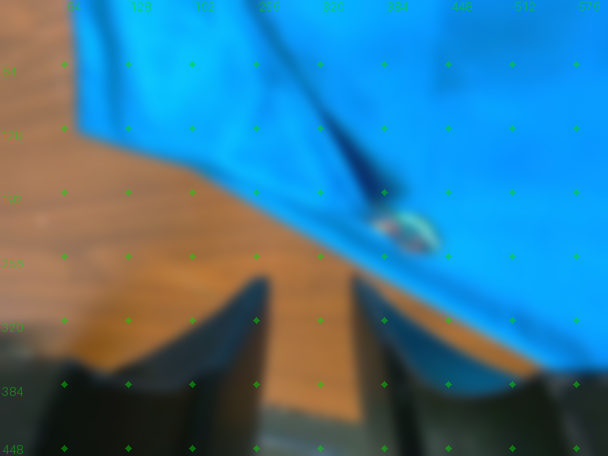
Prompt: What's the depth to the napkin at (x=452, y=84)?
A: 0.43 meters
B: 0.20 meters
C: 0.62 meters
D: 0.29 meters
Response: B

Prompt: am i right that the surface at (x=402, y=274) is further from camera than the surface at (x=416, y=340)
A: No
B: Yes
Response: B

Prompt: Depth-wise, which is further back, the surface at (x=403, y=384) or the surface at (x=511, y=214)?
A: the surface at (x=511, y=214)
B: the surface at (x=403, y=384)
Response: A

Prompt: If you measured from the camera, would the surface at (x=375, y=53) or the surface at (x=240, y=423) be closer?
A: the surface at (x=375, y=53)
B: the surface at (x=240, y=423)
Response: B

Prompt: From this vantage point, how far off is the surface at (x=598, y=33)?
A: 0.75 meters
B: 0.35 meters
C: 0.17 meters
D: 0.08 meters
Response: C

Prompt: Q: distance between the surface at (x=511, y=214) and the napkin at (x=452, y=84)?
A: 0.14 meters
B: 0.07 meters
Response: B

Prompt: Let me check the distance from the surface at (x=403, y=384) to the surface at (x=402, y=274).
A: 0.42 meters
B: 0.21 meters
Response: B

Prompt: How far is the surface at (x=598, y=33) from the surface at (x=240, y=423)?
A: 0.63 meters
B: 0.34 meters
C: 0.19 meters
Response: C

